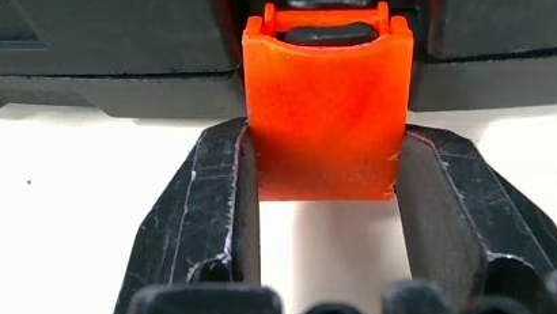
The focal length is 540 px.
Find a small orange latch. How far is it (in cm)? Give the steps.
Location: (328, 106)
Endpoints: (247, 101), (406, 101)
Apparent size = 406 − 247 = 159 px
Actual size ≈ 2.7 cm
Distance from the camera = focal length × actual size ÷ apparent size = 540 × 2.7 ÷ 159 = 9.2 cm
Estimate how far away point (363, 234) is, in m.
0.12
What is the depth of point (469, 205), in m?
0.07
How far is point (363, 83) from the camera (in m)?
0.09
